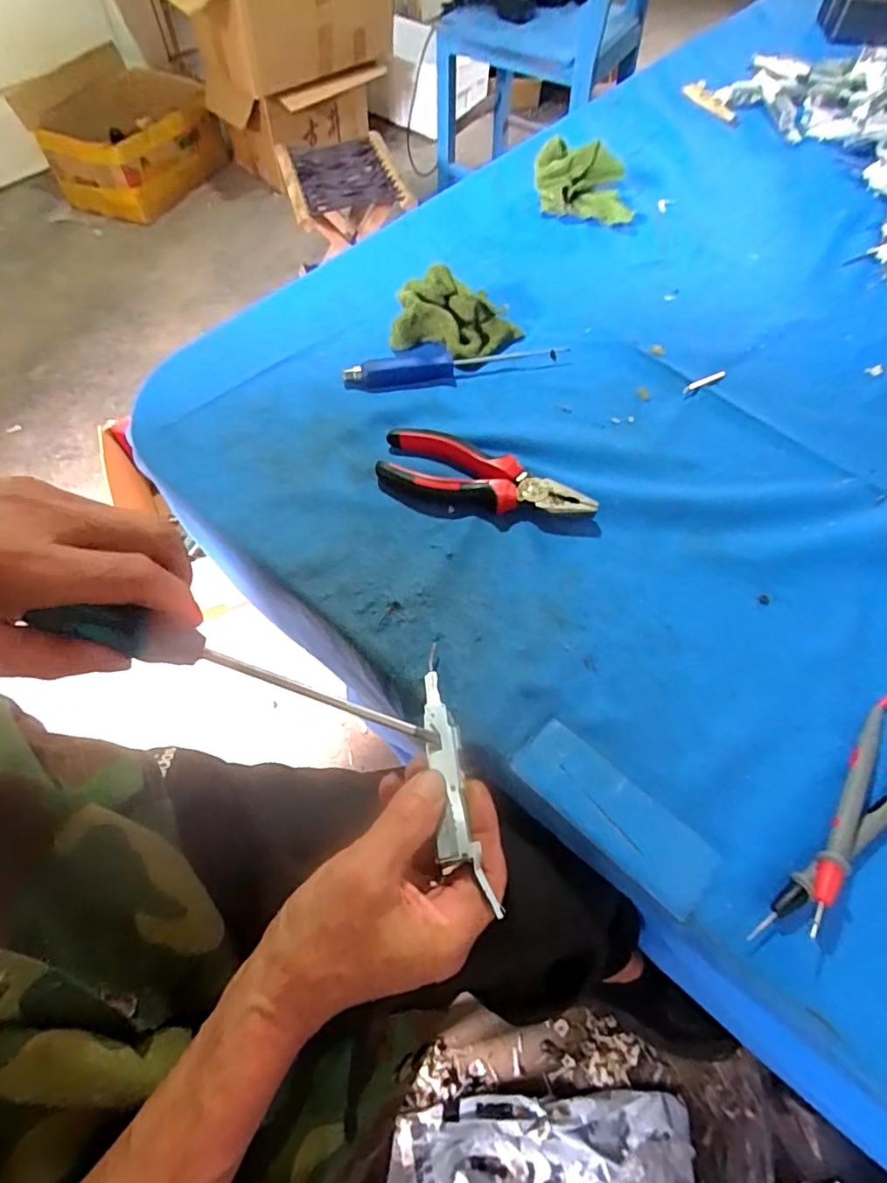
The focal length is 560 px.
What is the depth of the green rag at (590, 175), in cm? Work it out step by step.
Edge pixels: (534, 176), (623, 176)
Real span across the view ≈ 9.4 cm
Span in the image = 623 - 534 = 89 px
Distance = focal length × real span / span in the image = 560 × 9.4 / 89 = 59.1 cm
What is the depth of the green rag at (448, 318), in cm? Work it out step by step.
Edge pixels: (389, 334), (523, 334)
Real span across the view ≈ 11.5 cm
Span in the image = 523 - 389 = 134 px
Distance = focal length × real span / span in the image = 560 × 11.5 / 134 = 48.1 cm
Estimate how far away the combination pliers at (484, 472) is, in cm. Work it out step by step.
Edge pixels: (380, 461), (593, 515)
Real span across the view ≈ 16.2 cm
Span in the image = √((593 - 380)² + (515 - 461)²) = 220 px
Distance = focal length × real span / span in the image = 560 × 16.2 / 220 = 41.2 cm
